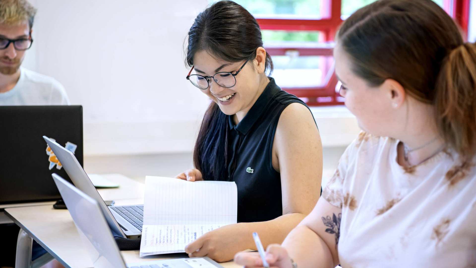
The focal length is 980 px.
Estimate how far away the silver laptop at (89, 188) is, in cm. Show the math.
Edge pixels: (42, 137), (142, 212)
True size ≈ 29.7 cm
Apparent size = √((142 − 42)² + (212 − 137)²) = 125 px
Depth = focal length × true size ÷ apparent size = 980 × 29.7 ÷ 125 = 232.8 cm
